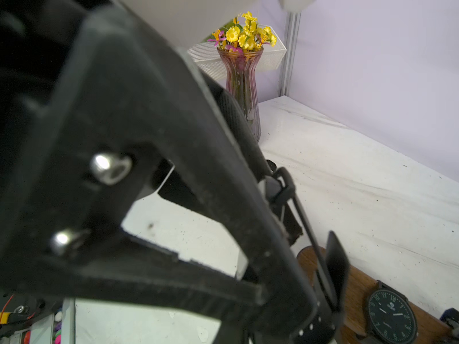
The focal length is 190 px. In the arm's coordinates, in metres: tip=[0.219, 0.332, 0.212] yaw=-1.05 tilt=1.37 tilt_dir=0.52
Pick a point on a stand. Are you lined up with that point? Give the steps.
Stand: pixel (361, 285)
Going straight down, the gripper lands: below the image
Gap right in the image ≈ 0.117 m
Gap up in the image ≈ 0.043 m
Image right, in the arm's axes = (cos(yaw), sin(yaw)) = (cos(-1.05), sin(-1.05)) = (0.498, -0.867)
Image up, in the arm's axes = (-sin(yaw), cos(yaw)) = (0.867, 0.498)
Move = gap right · image right + gap up · image up = 0.117 · (0.498, -0.867) + 0.043 · (0.867, 0.498) = (0.096, -0.080) m
Goal = tip + move = (0.219, 0.332) + (0.096, -0.080) = (0.315, 0.252) m
Length of the move = √(0.096² + (-0.080)²) = 0.125 m
Lined up (within 0.02 m)? 0.125 ≥ 0.02, so no
